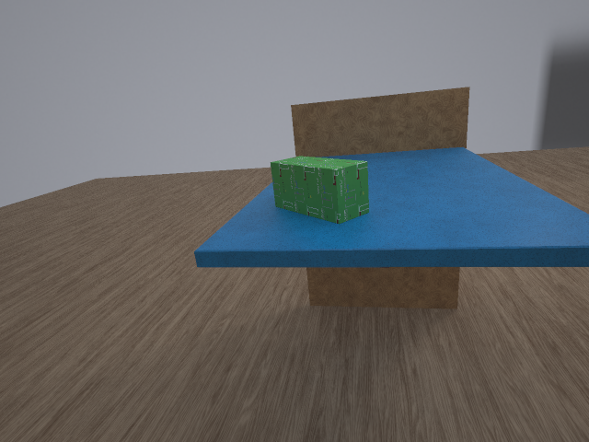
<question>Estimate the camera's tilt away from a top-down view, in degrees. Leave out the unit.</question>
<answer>72</answer>
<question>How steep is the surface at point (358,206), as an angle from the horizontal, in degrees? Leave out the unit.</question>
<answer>90</answer>
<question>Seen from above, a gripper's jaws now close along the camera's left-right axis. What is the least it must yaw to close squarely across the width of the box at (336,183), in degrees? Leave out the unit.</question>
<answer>37</answer>
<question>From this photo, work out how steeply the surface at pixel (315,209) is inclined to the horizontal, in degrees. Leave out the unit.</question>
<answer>90</answer>
